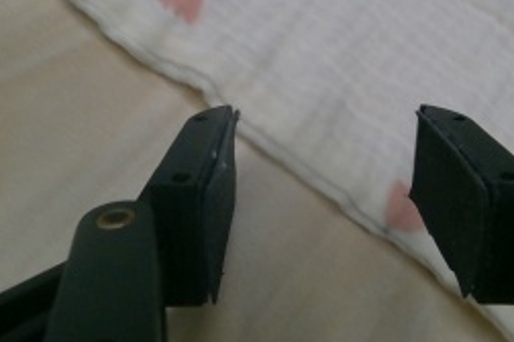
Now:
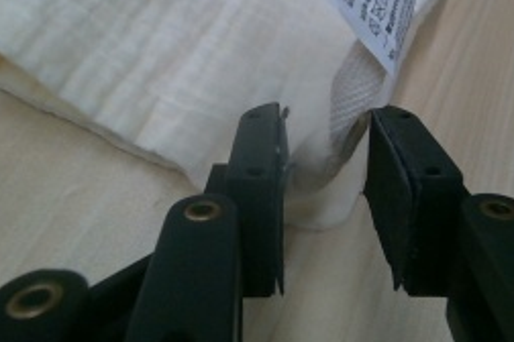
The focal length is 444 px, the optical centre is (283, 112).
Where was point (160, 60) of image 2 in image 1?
hidden
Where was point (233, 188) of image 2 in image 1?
on the gripper
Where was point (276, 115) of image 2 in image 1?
on the gripper
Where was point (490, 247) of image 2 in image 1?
on the gripper
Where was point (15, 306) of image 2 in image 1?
on the gripper
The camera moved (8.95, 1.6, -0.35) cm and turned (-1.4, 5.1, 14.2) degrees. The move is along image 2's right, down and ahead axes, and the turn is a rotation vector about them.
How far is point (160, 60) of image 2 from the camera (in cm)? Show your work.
In image 1: hidden, so can't triangulate
Estimated depth ≈ 15.2 cm
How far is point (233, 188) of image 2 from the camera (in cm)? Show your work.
In image 1: it moves with the camera, so can't triangulate
Estimated depth ≈ 7.5 cm
